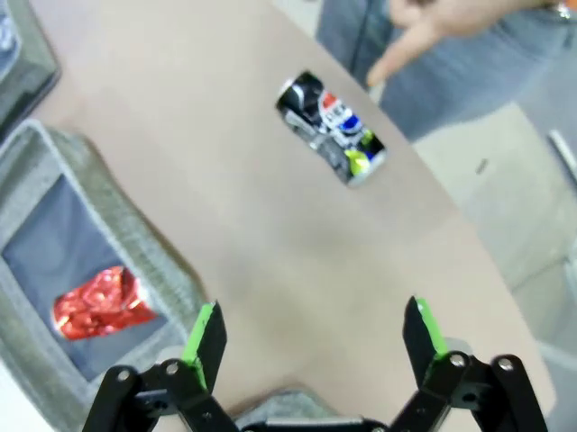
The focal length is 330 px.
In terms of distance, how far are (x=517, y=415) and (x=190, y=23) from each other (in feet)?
1.423

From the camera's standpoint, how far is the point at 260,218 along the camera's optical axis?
32.8cm

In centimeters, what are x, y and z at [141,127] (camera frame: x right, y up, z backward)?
(-15.7, 10.5, -32.9)

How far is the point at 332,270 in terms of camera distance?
1.075 feet

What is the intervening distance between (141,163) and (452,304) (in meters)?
0.371

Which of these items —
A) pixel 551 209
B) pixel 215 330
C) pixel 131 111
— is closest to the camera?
pixel 215 330

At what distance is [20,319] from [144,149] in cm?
27.1

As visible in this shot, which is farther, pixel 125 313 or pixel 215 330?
pixel 125 313

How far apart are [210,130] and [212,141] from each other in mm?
13

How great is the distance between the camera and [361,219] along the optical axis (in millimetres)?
330

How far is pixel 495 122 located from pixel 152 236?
5.117 ft

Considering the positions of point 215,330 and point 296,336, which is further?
point 296,336

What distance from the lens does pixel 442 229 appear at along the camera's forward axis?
0.332m

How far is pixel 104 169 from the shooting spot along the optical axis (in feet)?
1.042

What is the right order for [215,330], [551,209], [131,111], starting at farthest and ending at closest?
[551,209] > [131,111] > [215,330]

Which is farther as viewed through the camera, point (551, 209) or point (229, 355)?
point (551, 209)

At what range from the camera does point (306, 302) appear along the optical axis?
326mm

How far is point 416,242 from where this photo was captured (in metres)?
0.331

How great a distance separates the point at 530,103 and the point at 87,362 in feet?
6.421

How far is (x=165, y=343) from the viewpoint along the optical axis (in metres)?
0.309

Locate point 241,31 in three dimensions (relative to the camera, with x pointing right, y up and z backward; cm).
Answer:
(-5.1, 22.1, -33.5)

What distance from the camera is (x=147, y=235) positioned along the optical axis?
0.298 m

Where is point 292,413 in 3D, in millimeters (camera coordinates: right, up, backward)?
(6, -173, -268)
